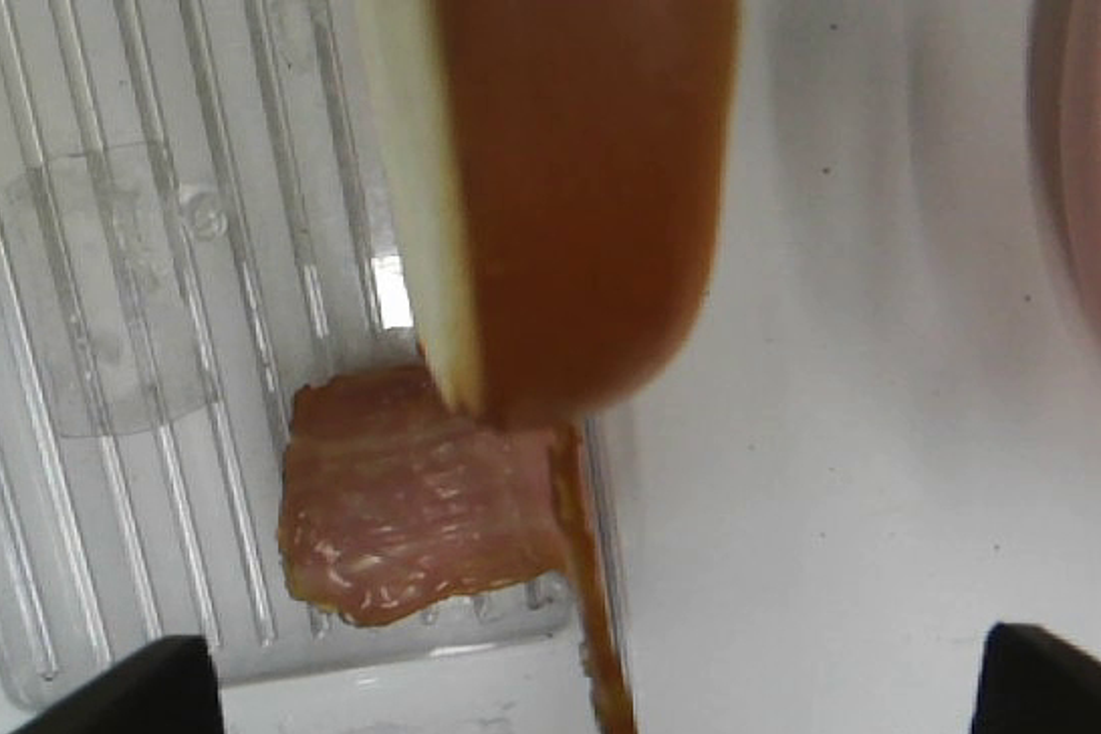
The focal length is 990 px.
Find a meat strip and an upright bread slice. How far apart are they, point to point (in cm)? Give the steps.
Meat strip: pixel (422, 515), depth ~ 18.2 cm
Upright bread slice: pixel (563, 182), depth ~ 6.2 cm
Offset in the image plane ~ 4.2 cm
Depth offset = 18.2 - 6.2 = 12.0 cm
Total distance = sqrt(offset in the image plane**2 + depth offset**2) = sqrt(4.2**2 + 12.0**2) = 12.7 cm
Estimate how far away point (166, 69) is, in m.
0.181
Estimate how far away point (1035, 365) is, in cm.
20.2
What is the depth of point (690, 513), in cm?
20.5
